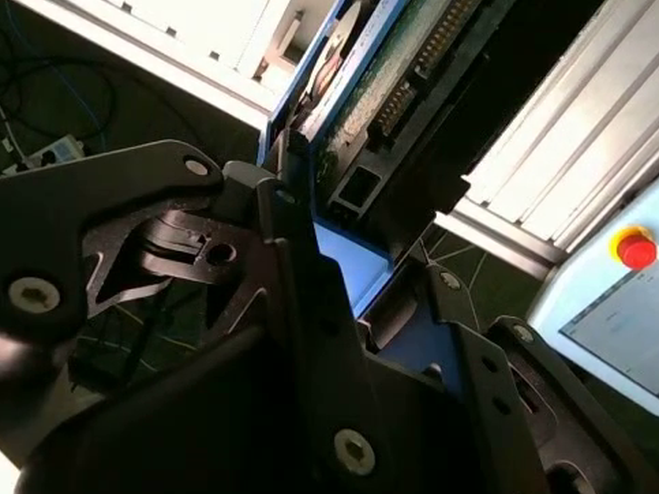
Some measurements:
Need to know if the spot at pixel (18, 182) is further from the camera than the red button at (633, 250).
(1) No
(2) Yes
1
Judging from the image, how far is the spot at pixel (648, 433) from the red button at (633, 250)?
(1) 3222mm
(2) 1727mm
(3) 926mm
2
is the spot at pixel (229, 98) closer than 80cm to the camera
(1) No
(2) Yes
2
